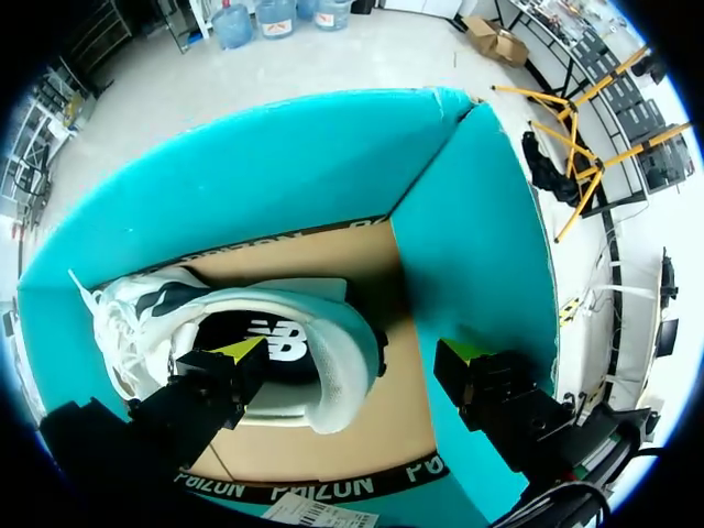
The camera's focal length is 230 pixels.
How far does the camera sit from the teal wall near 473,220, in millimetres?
Roughly 92mm

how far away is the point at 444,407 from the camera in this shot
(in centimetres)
Roughly 15.2cm

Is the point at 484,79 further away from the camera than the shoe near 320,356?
Yes

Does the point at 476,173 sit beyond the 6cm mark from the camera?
Yes

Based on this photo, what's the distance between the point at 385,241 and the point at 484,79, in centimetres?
Roughly 34.4cm

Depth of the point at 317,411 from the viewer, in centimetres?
Roughly 8.9cm

